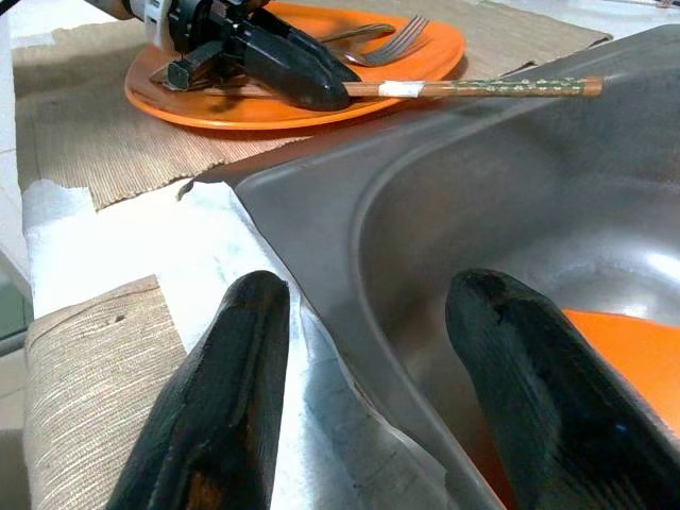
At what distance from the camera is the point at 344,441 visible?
0.366 feet

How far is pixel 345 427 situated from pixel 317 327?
0.035 meters

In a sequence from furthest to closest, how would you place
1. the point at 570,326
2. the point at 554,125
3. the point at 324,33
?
the point at 324,33 → the point at 554,125 → the point at 570,326

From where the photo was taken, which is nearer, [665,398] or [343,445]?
[343,445]

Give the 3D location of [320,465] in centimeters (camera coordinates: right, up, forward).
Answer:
(-0.5, -5.5, 10.7)

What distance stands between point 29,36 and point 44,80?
133 mm

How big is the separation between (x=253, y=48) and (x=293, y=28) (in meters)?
0.043

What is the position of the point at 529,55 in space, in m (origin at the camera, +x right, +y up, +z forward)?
(0.148, 0.150, 0.329)

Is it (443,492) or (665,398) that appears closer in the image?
(443,492)

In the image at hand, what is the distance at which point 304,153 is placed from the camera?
0.230m

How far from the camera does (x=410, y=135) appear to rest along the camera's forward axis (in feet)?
0.797

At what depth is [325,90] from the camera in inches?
9.40

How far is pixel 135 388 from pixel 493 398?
0.333 feet

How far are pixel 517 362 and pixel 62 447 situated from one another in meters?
0.119

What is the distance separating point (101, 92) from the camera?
0.991 feet

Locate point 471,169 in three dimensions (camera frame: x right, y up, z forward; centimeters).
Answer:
(8.5, 5.1, 27.3)

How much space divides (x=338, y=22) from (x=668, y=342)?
13.95 inches

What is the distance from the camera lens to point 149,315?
0.149 m

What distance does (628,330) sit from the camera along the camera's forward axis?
29.3cm

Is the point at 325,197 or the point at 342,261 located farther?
the point at 325,197

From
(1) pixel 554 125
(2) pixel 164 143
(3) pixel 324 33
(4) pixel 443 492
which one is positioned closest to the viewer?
(4) pixel 443 492

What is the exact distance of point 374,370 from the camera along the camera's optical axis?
5.12 inches

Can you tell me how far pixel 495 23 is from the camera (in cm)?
38.7
